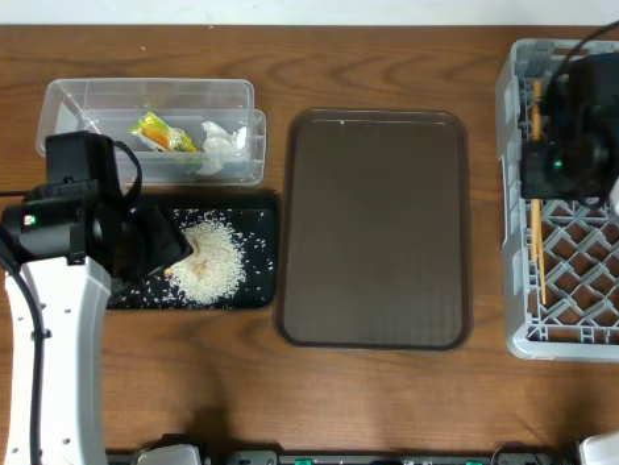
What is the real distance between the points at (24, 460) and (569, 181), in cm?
55.6
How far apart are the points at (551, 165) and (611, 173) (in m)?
0.15
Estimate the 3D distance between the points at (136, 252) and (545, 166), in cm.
45.6
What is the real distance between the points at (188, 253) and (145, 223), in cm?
5.6
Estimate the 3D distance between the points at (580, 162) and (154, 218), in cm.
43.7
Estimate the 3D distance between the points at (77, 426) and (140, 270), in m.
0.24
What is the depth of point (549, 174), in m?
0.68
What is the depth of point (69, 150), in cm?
53.4
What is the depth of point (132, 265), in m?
0.60
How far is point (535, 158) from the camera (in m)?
0.70
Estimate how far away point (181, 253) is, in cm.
64.7
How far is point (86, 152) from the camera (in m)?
0.54
